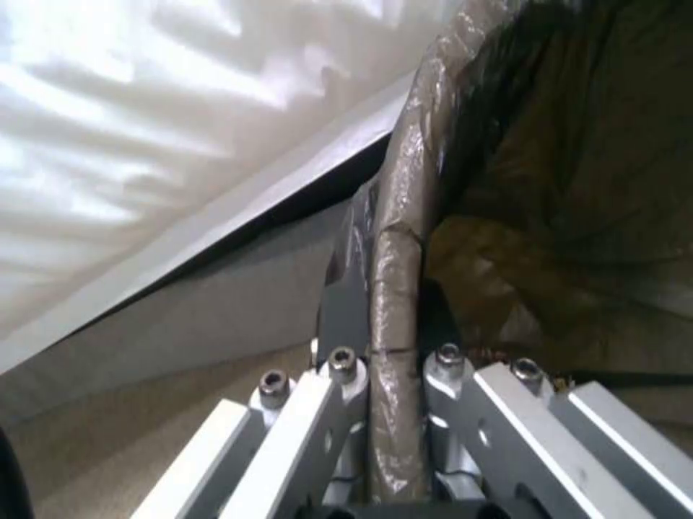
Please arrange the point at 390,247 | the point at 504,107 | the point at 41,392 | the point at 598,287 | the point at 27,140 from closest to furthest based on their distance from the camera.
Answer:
the point at 390,247 → the point at 504,107 → the point at 598,287 → the point at 27,140 → the point at 41,392

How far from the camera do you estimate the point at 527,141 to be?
7.49 inches

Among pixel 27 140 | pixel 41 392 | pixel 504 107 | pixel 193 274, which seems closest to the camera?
pixel 504 107

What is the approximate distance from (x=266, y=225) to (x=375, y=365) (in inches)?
14.30

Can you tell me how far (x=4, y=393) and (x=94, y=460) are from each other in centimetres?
18.1

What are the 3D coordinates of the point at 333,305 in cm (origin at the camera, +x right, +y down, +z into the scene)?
(-0.5, 1.1, 12.2)

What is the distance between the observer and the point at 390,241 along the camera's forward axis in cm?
11.4

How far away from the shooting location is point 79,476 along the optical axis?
1.823ft

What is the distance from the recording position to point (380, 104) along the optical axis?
376mm

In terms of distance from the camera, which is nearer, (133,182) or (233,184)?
(133,182)

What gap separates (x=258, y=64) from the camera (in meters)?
0.31

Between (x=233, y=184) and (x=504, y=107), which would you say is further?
(x=233, y=184)

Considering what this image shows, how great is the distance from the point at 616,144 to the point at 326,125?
0.25m

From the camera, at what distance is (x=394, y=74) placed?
36.4 centimetres

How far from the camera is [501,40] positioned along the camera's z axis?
0.13 metres

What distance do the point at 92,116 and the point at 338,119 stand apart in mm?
216

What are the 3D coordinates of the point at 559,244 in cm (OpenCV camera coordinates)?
(13.6, -0.9, 22.6)

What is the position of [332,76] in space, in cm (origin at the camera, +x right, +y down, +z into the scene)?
(-1.4, -13.5, 34.0)

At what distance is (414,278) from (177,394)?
60.6 centimetres

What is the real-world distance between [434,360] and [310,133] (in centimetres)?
29.5

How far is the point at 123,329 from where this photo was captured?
22.02 inches

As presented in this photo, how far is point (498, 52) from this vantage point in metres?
0.13

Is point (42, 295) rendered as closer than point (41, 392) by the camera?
Yes
